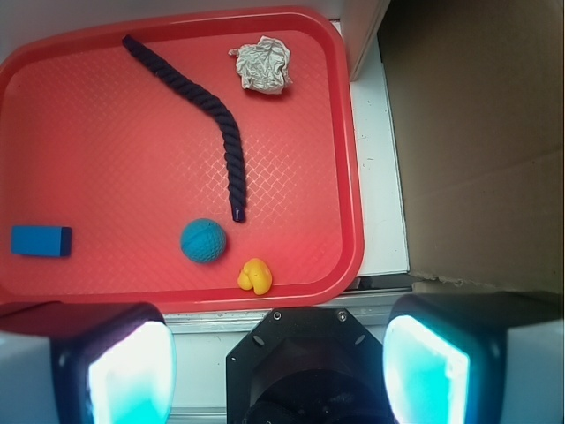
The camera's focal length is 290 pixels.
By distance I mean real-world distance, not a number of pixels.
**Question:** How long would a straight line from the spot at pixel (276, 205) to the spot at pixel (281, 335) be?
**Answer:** 13.0 centimetres.

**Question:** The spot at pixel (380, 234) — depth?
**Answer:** 30.5 centimetres.

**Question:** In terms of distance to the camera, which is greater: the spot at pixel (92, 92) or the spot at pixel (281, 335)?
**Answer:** The spot at pixel (92, 92).

